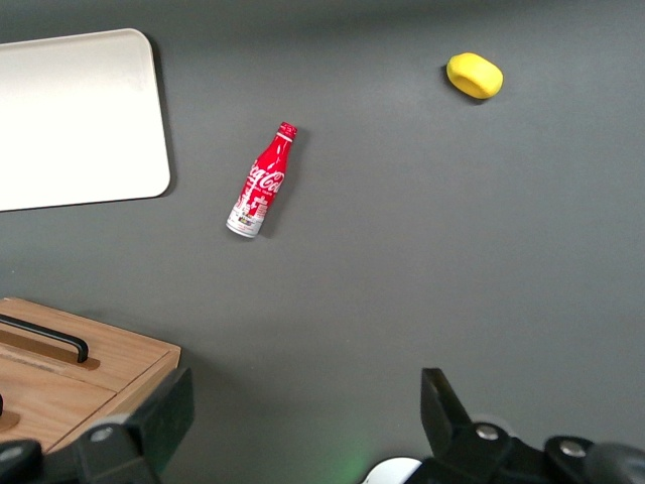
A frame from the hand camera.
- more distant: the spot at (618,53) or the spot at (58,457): The spot at (618,53).
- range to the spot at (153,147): 647 millimeters.
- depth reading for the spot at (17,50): 637 millimeters.
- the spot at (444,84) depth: 618 millimeters.
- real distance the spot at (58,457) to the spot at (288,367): 614 millimeters.
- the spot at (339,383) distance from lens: 689 millimeters.
